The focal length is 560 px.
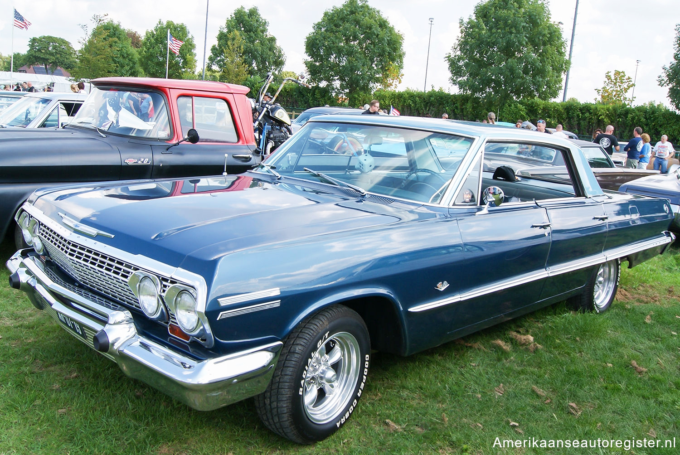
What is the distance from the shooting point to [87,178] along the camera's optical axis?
5.21 meters

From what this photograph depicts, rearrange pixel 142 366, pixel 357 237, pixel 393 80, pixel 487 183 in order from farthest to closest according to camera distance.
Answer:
pixel 393 80, pixel 487 183, pixel 357 237, pixel 142 366

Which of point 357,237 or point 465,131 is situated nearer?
point 357,237

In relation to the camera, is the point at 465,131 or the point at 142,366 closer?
the point at 142,366

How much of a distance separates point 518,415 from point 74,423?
7.75 ft

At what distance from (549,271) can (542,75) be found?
3018 cm

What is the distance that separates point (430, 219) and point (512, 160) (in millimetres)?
3704

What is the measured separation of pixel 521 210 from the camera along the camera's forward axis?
146 inches

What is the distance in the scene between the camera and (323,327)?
8.41ft

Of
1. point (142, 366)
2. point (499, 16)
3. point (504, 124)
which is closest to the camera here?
point (142, 366)

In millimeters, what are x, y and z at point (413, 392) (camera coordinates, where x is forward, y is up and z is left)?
(3342, -983, -437)

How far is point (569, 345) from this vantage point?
420cm

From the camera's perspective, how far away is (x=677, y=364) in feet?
13.4

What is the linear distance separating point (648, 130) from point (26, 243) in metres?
30.3

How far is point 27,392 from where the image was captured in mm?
2965

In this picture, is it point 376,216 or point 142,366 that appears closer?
point 142,366

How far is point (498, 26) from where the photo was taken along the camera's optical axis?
31.7m

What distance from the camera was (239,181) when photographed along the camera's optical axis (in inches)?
150

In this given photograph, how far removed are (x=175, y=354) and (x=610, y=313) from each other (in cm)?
417

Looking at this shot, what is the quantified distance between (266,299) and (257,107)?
898 cm

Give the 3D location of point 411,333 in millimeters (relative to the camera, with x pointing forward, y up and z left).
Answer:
(3025, -574, -388)

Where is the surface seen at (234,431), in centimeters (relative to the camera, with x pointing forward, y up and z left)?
(281, -102, 53)

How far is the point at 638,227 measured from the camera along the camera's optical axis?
15.9 feet
